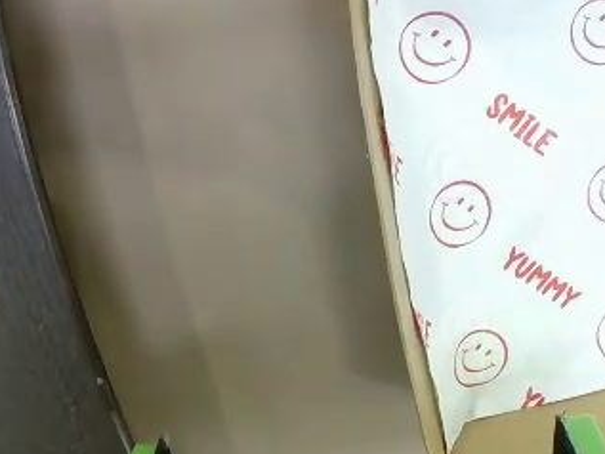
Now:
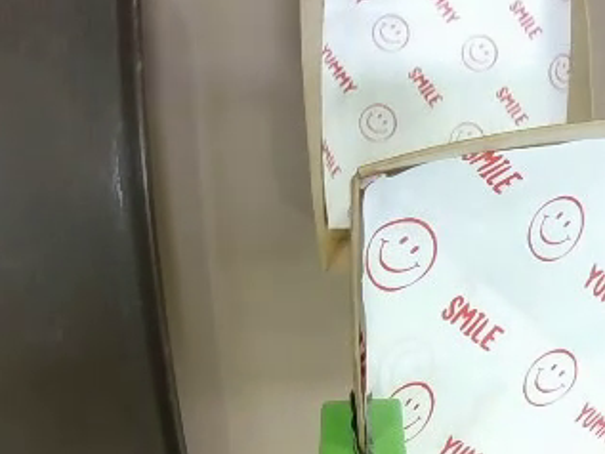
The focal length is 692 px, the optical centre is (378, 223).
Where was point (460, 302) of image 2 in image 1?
moved
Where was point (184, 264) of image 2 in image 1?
out of view
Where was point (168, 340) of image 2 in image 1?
[21, 1]
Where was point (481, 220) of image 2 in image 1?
moved
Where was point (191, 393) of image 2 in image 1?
[73, 106]
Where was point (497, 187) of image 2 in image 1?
moved
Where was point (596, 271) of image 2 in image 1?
moved
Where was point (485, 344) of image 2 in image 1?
moved
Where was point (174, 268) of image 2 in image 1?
out of view
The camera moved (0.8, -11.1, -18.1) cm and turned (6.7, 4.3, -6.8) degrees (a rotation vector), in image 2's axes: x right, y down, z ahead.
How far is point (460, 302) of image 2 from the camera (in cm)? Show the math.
In image 1: it moved, so can't triangulate
Depth by eye: about 14.9 cm
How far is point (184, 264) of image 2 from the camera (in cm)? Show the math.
In image 1: out of view, so can't triangulate
Depth by eye: about 33.6 cm
